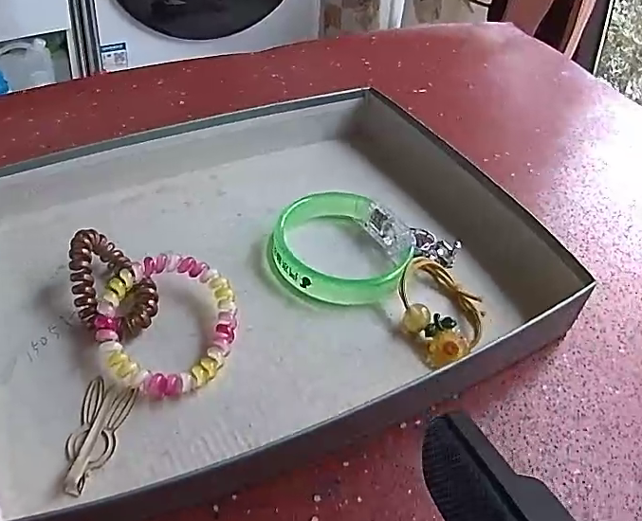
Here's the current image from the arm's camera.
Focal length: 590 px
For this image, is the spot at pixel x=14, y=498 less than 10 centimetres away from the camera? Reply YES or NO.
NO

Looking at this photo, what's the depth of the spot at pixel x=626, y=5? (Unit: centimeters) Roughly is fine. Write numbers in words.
Three hundred ninety centimetres

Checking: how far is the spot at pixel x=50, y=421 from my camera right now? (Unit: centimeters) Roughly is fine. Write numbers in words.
Twenty-two centimetres

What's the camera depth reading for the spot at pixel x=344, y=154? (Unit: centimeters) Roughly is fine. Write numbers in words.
Thirty-nine centimetres

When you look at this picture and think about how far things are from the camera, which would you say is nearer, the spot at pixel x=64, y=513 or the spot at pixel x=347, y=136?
The spot at pixel x=64, y=513

